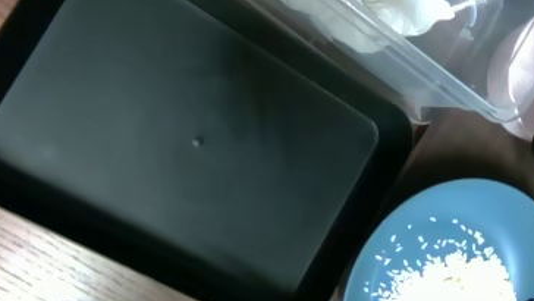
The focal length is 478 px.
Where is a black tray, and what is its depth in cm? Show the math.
Location: (181, 144)
Edges: (111, 256), (228, 28)
Apparent size = sqrt((228 - 111)**2 + (256 - 28)**2) = 256 px
Real size ~ 18.5 cm
Depth = focal length * real size / apparent size = 478 * 18.5 / 256 = 34.5 cm
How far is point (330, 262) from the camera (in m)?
0.37
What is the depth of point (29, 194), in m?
0.33
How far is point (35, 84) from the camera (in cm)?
32.1
